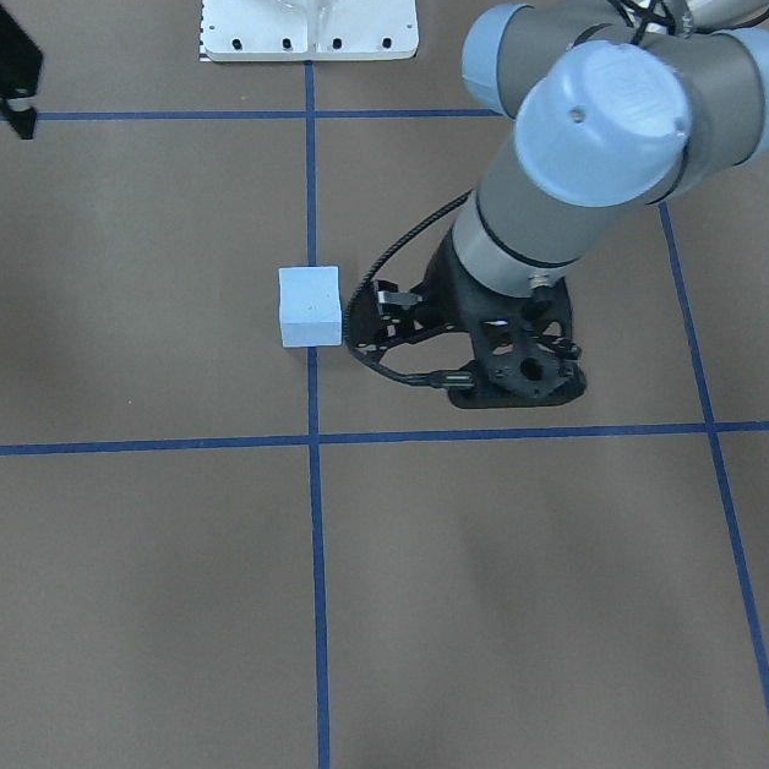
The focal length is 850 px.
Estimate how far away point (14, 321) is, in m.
0.875
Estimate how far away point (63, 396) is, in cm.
84.2
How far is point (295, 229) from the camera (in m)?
0.932
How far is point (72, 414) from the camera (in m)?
0.835
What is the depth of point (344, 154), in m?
0.974
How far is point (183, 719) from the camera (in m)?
0.727
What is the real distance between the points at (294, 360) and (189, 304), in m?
0.128
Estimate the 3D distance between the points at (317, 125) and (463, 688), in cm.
62.5
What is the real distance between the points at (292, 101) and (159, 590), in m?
0.573
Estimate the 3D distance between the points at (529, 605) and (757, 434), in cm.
29.7
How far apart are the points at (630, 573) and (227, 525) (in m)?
0.382
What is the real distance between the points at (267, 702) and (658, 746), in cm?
34.1
